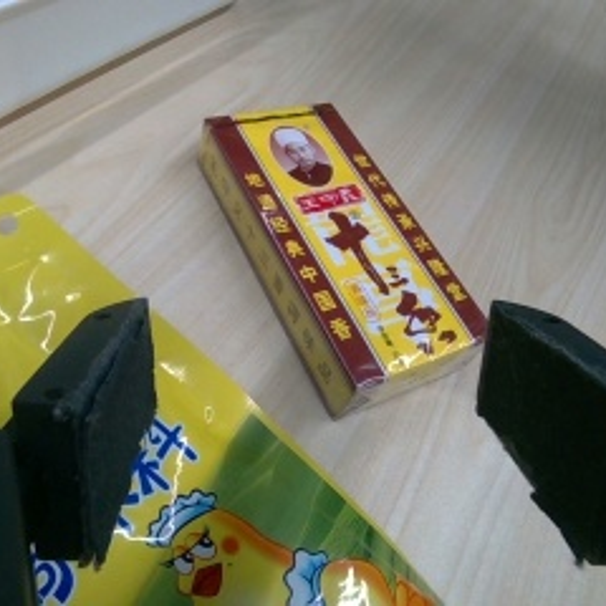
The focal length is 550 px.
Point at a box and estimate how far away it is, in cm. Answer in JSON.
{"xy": [380, 314], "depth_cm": 17.6}
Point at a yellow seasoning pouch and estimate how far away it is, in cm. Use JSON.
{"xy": [241, 531], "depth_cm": 13.4}
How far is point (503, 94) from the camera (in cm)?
31.4
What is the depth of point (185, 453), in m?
0.143
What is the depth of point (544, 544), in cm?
17.2
